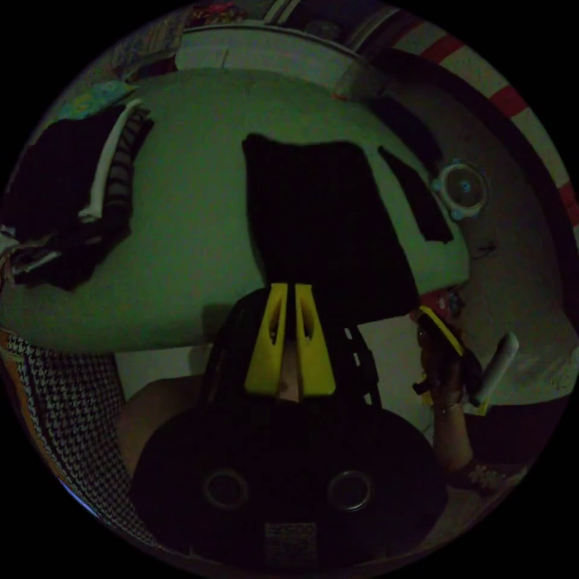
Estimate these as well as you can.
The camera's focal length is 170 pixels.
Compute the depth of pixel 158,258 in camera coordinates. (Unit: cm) 25.7 centimetres
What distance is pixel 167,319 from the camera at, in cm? 25.8 centimetres
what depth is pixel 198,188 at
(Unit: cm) 29.2 centimetres
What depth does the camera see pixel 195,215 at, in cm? 28.8 centimetres
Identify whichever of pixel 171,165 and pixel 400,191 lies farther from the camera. pixel 400,191
